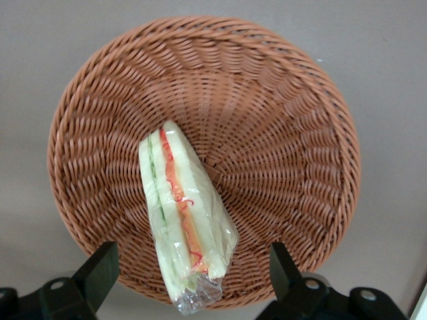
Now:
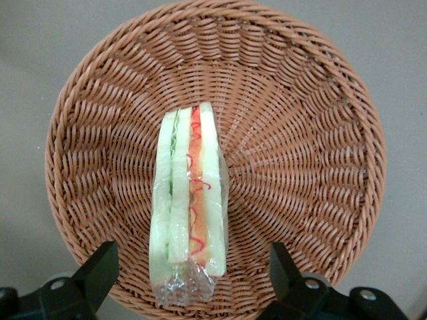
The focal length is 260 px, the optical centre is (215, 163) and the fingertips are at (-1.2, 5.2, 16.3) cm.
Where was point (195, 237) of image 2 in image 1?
[193, 251]
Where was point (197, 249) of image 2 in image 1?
[197, 261]
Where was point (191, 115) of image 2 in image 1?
[160, 138]
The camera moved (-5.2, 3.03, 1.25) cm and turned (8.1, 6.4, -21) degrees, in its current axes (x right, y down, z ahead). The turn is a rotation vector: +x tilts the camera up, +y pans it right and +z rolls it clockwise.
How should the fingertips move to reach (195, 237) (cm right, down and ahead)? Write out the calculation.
Match in image 1: (193, 251)
Lens distortion: small
With the camera's turn undone = (193, 251) rotated by (-8.1, -6.4, 21) degrees = (122, 275)
Parallax in x = 122 − 195 = -73 px
Pixels from centre = 122 − 215 = -93 px
Depth = (focal length × move right − pixels from centre × move ahead) / parallax = (260 × (-5.2) − (-93) × 1.25) / (-73) = (-1352 − (-116.25)) / (-73) = -1235.75 / (-73) = 16.9 cm
Right of the camera = (x − centre x) × depth / focal length = (195 − 215) × 16.9 / 260 = -1.3 cm
Down from the camera = (y − centre y) × depth / focal length = (237 − 163) × 16.9 / 260 = 4.8 cm
From the fingertips = (right, down, depth) − fingertips = (-1.3, 4.8, 16.9) − (-1.2, 5.2, 16.3) = (-0.1, -0.4, 0.6) cm
Is that point where the fingertips would close? maybe
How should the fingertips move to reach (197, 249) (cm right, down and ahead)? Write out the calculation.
Match in image 1: (197, 261)
Lens distortion: small
With the camera's turn undone = (197, 261) rotated by (-8.1, -6.4, 21) degrees = (122, 288)
Parallax in x = 122 − 197 = -75 px
Pixels from centre = 122 − 215 = -93 px
Depth = (focal length × move right − pixels from centre × move ahead) / parallax = (260 × (-5.2) − (-93) × 1.25) / (-75) = (-1352 − (-116.25)) / (-75) = -1235.75 / (-75) = 16.5 cm
Right of the camera = (x − centre x) × depth / focal length = (197 − 215) × 16.5 / 260 = -1.1 cm
Down from the camera = (y − centre y) × depth / focal length = (249 − 163) × 16.5 / 260 = 5.5 cm
From the fingertips = (right, down, depth) − fingertips = (-1.1, 5.5, 16.5) − (-1.2, 5.2, 16.3) = (0.1, 0.3, 0.2) cm
Is that point where the fingertips would close? yes
